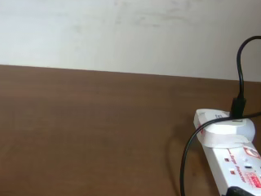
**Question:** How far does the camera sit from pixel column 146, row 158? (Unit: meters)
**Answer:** 0.373 m

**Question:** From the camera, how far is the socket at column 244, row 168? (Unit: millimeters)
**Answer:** 338 mm

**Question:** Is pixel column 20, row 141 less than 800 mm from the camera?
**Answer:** Yep

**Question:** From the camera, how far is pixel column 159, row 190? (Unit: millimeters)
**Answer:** 324 mm

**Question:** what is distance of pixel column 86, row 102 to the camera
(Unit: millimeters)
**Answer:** 491 mm

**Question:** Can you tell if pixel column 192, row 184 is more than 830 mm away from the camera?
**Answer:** Nope

